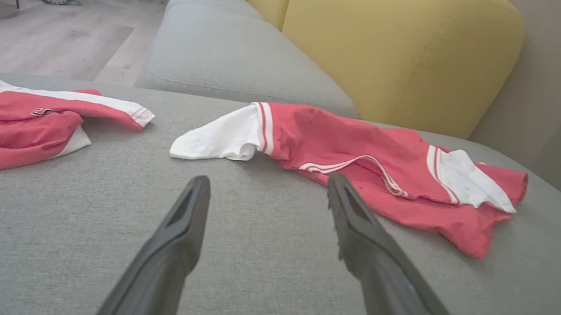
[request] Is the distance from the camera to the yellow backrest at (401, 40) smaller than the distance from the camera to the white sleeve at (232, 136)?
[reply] No.
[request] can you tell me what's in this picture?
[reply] two dark gripper fingers are reaching over a grey seat with crumpled red and white clothes on it, and there's a yellow backrest behind.
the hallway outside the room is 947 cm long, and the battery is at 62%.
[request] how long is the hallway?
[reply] the hallway is 947 cm long.
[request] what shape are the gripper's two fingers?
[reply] long and narrow with rounded tips
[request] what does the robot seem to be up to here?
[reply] probably picking up or tidying clothes
